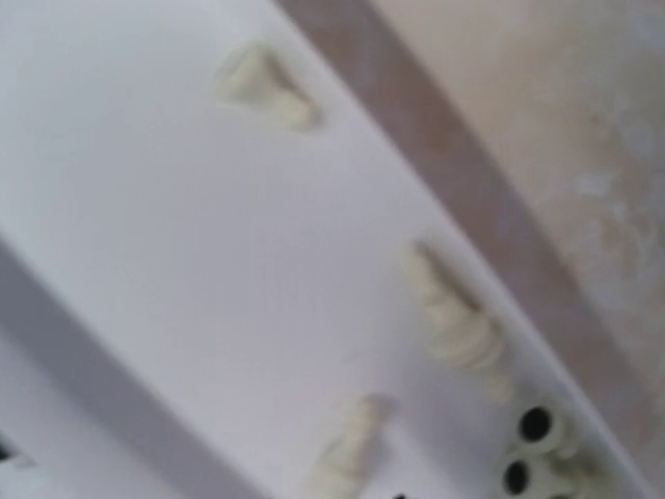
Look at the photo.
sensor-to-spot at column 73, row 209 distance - 12.2 cm.
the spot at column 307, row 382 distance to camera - 13.8 cm.
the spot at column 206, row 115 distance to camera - 12.3 cm.
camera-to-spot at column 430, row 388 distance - 14.4 cm.
